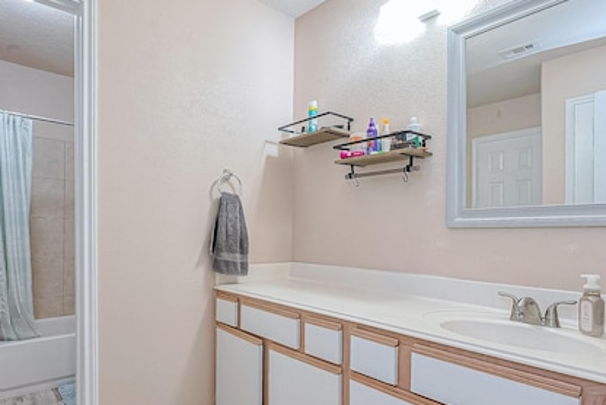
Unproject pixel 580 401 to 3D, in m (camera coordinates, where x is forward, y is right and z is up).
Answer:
(0.92, 0.64, -0.46)

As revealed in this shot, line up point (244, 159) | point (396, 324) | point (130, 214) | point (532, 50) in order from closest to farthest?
point (396, 324) < point (532, 50) < point (130, 214) < point (244, 159)

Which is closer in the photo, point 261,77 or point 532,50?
point 532,50

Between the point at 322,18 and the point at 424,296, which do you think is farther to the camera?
the point at 322,18

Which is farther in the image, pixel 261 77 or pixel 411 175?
pixel 261 77

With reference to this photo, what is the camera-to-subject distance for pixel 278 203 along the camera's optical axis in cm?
251

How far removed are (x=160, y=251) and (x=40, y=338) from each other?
1521 millimetres

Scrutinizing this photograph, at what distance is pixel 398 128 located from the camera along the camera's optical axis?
2001 mm

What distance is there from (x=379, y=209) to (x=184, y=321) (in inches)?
46.6

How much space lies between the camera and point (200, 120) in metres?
2.14

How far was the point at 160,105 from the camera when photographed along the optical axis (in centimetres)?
199

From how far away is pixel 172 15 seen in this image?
6.76ft

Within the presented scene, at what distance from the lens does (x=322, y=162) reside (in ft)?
7.82

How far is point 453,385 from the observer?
44.7 inches

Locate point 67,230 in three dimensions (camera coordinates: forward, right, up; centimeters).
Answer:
(332, -205, -25)

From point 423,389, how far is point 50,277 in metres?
3.20

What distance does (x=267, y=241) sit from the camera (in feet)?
7.97

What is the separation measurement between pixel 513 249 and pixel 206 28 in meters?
1.89

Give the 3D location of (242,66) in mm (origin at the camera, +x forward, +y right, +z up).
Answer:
(2346, -363, 803)

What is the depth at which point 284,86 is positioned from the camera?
259 centimetres

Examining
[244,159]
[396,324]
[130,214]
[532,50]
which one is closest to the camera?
[396,324]

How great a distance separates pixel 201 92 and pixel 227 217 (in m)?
0.70

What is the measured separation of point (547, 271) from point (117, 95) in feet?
6.46
